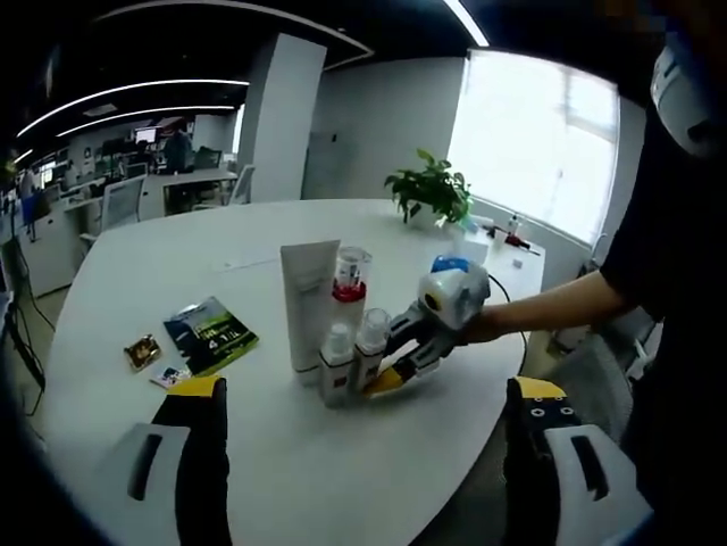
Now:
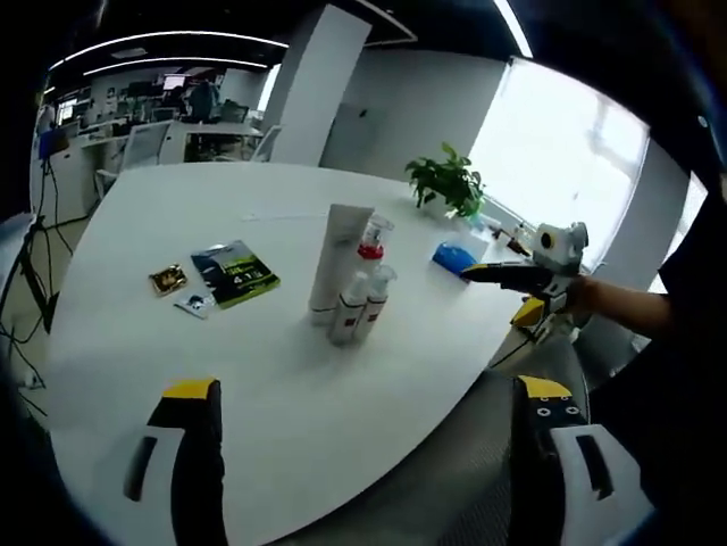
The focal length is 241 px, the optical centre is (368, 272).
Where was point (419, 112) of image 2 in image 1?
[389, 125]
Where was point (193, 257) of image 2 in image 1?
[166, 323]
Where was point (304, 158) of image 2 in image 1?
[285, 193]
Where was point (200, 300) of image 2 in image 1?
[175, 373]
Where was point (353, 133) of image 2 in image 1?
[329, 159]
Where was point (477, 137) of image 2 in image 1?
[452, 137]
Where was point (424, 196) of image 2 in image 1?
[409, 209]
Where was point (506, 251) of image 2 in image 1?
[505, 248]
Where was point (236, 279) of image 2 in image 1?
[211, 343]
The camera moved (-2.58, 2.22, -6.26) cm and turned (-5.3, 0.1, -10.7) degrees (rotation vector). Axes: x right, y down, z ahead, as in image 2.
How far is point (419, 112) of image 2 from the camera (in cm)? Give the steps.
Same point in image 1: (389, 125)
Lens distortion: too large to triangulate
Depth by eye ≈ 249.8 cm
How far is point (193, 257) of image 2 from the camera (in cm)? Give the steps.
Same point in image 1: (166, 323)
Lens distortion: too large to triangulate
Depth by eye ≈ 35.3 cm
